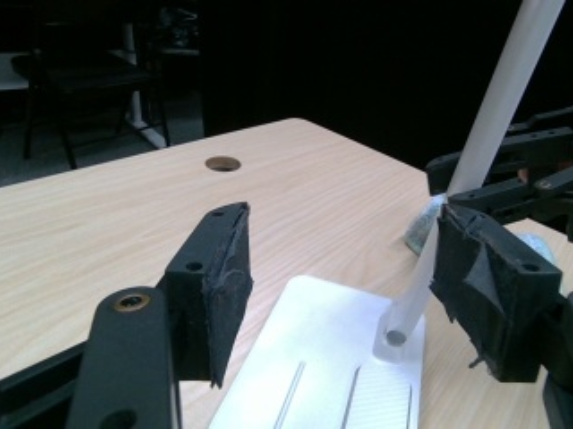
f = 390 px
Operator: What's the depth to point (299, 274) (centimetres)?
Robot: 37.7 centimetres
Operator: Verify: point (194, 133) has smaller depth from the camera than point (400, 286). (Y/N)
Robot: N
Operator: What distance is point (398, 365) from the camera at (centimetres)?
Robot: 28.8 centimetres
